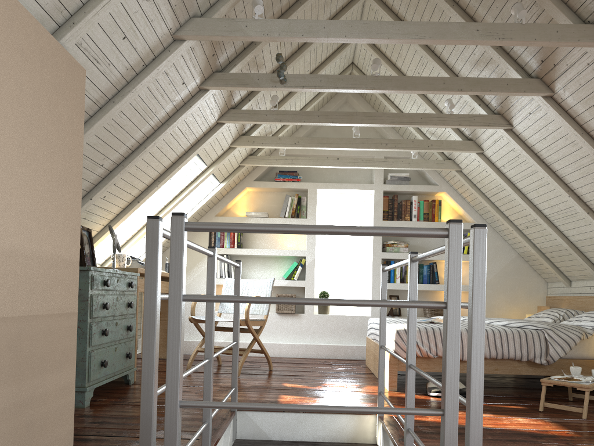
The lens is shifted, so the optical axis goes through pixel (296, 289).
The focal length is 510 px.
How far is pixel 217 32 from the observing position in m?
2.45

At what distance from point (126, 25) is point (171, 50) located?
1.17ft

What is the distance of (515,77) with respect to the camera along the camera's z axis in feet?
10.2

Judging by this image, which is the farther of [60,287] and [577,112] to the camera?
[577,112]

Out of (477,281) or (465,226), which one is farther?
(465,226)

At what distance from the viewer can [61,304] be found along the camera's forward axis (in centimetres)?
195

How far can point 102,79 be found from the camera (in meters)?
2.34

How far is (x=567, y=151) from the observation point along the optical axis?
132 inches

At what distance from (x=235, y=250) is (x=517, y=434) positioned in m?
3.56

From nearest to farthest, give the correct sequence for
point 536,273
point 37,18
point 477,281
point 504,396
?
point 477,281
point 37,18
point 504,396
point 536,273

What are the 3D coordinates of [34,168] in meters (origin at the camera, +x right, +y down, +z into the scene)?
(-0.89, -0.41, 1.73)

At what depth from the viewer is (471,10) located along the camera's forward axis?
3031mm

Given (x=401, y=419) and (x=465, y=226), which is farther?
(x=465, y=226)

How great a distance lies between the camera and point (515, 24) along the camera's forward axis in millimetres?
2423

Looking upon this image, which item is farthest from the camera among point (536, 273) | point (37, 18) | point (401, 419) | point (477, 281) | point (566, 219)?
point (536, 273)

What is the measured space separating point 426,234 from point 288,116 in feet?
8.94

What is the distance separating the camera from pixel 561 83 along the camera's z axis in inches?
114

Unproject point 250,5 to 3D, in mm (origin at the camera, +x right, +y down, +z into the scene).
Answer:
(-250, -1534, 2760)

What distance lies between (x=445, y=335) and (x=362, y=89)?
2261 millimetres

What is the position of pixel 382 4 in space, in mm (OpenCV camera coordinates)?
(620, -2062, 3695)

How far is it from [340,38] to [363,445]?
6.94 ft

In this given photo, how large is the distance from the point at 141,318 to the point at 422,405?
336 centimetres

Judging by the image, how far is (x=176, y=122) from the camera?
123 inches
